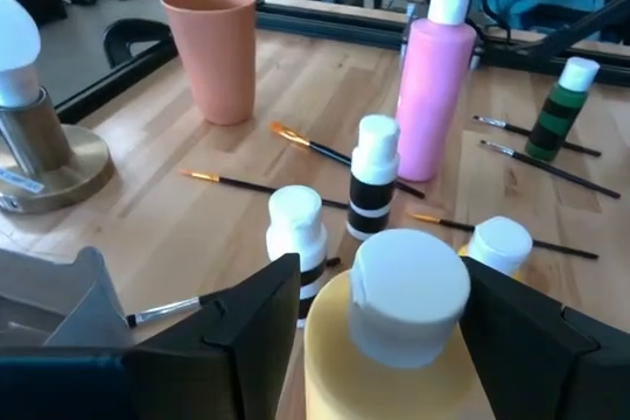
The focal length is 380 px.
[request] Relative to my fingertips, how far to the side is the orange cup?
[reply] left: 12.5 centimetres
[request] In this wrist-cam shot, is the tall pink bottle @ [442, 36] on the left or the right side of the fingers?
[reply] right
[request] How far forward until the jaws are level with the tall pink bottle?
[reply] ~20.1 centimetres
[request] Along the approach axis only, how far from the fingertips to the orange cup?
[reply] ~27.0 centimetres
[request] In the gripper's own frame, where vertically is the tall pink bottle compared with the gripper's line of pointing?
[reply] up: 8.3 centimetres
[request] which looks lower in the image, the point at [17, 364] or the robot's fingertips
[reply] the point at [17, 364]
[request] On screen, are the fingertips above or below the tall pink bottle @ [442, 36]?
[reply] below
